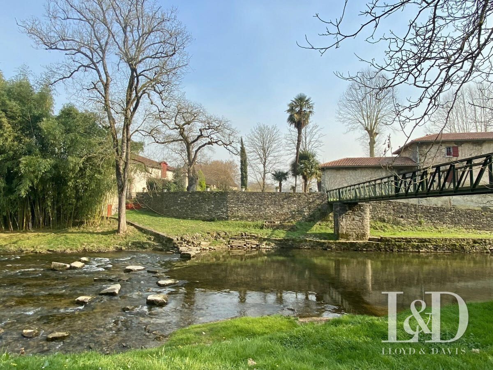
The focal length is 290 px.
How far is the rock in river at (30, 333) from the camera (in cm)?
518.4
